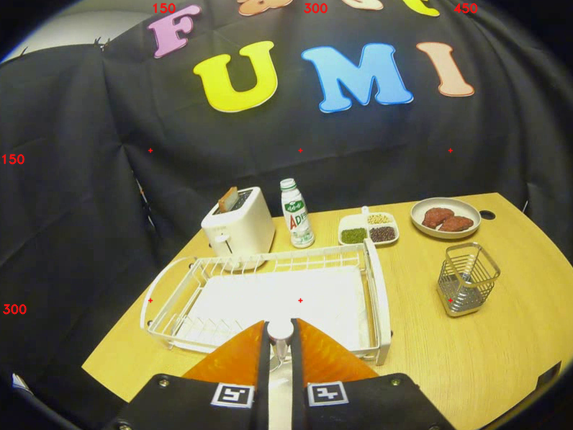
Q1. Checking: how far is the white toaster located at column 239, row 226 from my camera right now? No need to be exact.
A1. Measured from the camera, the white toaster located at column 239, row 226 is 0.51 m away.

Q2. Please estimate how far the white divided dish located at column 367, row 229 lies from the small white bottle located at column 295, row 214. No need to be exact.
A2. The white divided dish located at column 367, row 229 and the small white bottle located at column 295, row 214 are 0.19 m apart.

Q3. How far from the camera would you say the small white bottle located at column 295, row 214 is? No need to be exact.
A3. The small white bottle located at column 295, row 214 has a depth from the camera of 0.56 m.

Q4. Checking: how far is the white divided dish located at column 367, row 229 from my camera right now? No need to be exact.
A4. Looking through the camera, the white divided dish located at column 367, row 229 is about 0.58 m away.

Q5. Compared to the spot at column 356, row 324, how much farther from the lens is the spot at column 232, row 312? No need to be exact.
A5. Relative to the spot at column 356, row 324, the spot at column 232, row 312 is further back by 0.09 m.

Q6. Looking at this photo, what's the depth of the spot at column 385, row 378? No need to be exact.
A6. From the look of it, the spot at column 385, row 378 is 0.06 m from the camera.

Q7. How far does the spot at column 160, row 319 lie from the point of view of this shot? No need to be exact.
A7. From the look of it, the spot at column 160, row 319 is 0.35 m from the camera.

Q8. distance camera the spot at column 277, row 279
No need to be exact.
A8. The camera is separated from the spot at column 277, row 279 by 0.48 m.

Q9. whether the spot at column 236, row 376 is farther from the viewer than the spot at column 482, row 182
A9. no

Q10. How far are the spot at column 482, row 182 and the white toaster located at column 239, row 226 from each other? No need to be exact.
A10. Measured point to point, the spot at column 482, row 182 and the white toaster located at column 239, row 226 are 0.92 m apart.

